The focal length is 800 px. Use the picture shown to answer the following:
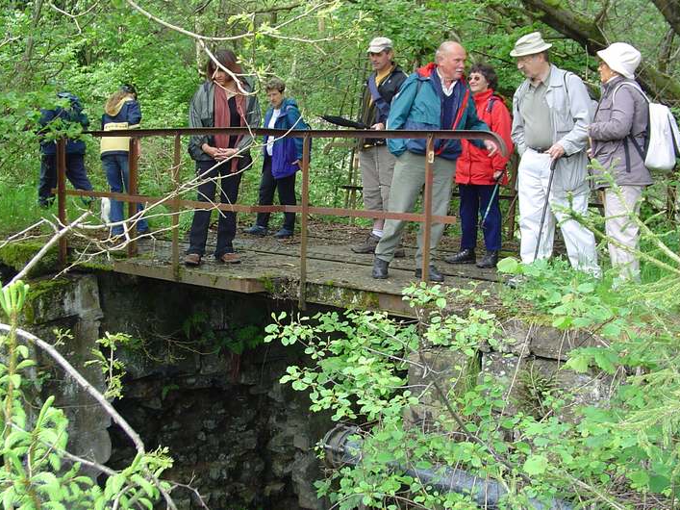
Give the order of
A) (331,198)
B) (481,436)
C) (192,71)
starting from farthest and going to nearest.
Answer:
1. (192,71)
2. (331,198)
3. (481,436)

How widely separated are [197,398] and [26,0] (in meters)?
4.35

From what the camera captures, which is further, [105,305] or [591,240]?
[105,305]

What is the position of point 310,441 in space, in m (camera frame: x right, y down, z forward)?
(-0.31, 1.96, 8.49)

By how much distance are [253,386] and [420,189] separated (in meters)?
3.72

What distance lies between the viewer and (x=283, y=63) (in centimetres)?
1347

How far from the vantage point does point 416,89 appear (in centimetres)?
599

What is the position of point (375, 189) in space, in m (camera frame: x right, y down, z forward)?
(0.35, -0.64, 7.86)

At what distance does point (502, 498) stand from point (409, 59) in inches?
288

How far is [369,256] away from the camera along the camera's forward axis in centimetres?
762

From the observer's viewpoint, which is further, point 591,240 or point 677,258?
point 591,240

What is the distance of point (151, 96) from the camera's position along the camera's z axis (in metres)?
15.7

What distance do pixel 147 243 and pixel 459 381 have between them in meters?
4.43

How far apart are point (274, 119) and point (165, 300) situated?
225 centimetres

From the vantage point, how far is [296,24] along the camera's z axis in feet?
41.0

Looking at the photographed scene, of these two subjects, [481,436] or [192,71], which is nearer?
[481,436]

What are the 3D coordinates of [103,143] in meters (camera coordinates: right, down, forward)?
(-2.58, -1.21, 8.82)

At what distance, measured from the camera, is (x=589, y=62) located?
28.1 ft

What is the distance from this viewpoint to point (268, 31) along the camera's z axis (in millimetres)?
4317

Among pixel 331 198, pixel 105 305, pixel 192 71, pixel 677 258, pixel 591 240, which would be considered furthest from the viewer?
pixel 192 71

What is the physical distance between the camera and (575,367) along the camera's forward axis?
3309 mm

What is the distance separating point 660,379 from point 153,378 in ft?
20.7

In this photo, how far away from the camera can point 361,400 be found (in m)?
4.39
